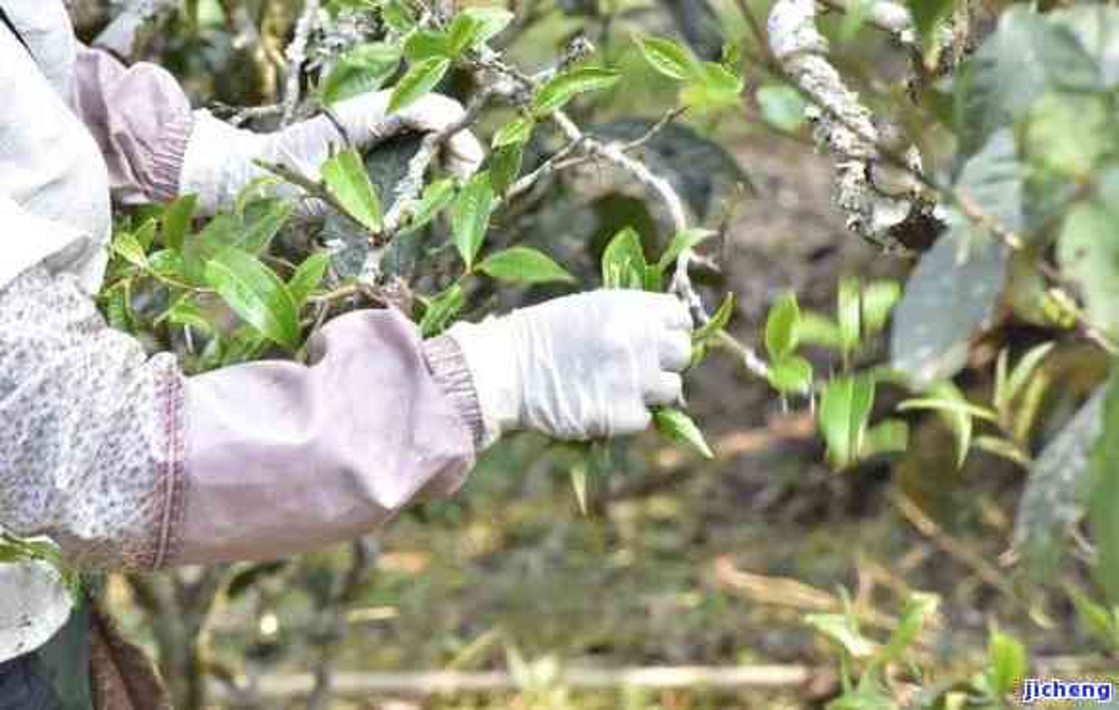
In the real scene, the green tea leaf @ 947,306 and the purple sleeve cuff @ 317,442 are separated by 0.44 m, point to point.
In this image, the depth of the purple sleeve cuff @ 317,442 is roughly 1.68 m.
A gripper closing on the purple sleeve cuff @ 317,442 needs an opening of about 0.11 m.
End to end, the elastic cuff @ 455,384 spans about 0.07 m.
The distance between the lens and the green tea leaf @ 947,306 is 1.41 m.
